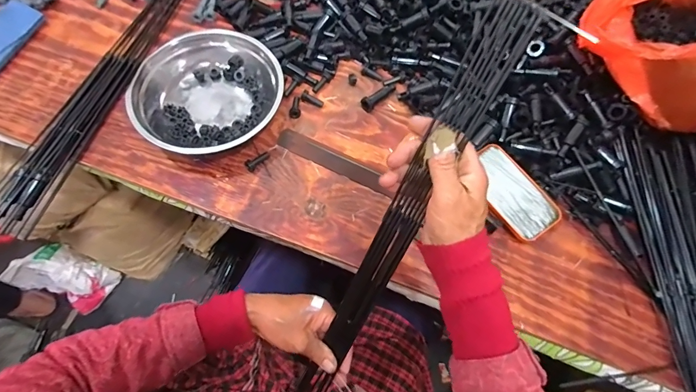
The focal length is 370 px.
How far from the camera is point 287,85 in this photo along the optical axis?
0.610 m

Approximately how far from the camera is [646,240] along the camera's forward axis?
54.0 cm

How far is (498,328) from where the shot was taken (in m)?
0.327

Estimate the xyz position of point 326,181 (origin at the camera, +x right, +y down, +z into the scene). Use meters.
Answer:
(-0.033, -0.022, 0.560)

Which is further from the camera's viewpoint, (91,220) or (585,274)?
(91,220)

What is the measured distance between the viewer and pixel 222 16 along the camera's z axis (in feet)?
2.196

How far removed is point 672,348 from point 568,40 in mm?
453

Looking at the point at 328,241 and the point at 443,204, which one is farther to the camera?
the point at 328,241

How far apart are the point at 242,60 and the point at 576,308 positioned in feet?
2.031

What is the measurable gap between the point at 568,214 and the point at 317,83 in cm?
43.7

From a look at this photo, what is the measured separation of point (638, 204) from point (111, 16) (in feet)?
3.025

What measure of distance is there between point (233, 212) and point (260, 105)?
18.1 cm

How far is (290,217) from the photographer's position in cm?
53.2

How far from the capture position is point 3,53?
595 millimetres

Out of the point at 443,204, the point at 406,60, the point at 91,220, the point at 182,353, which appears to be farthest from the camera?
the point at 91,220

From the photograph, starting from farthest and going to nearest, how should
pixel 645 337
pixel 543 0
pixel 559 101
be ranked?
pixel 543 0, pixel 559 101, pixel 645 337

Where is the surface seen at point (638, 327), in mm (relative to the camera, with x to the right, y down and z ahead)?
(376, 170, 506)

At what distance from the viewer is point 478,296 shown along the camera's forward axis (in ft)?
1.067

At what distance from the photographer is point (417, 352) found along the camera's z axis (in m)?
0.602

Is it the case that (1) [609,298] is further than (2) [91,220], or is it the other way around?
(2) [91,220]

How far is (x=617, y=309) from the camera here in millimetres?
514

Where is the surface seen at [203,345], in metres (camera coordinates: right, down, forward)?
(-0.162, 0.165, 0.415)

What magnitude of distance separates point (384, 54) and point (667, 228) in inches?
19.37
